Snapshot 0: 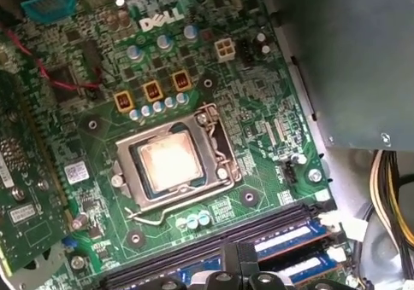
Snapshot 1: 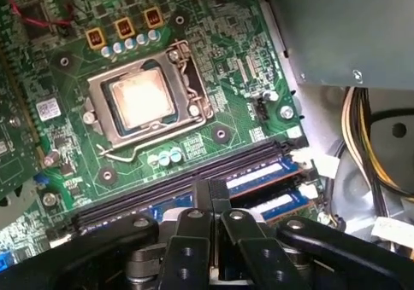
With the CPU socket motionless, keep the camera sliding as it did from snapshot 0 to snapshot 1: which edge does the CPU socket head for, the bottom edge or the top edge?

The top edge

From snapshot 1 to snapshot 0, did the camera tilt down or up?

Up

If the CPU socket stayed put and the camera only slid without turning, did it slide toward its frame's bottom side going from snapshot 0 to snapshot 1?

Yes

